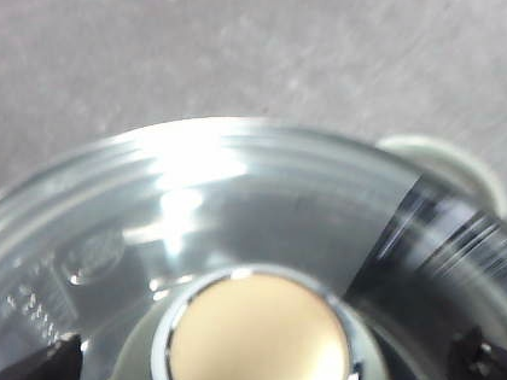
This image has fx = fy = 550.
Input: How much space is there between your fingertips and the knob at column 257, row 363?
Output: 1.0 cm.
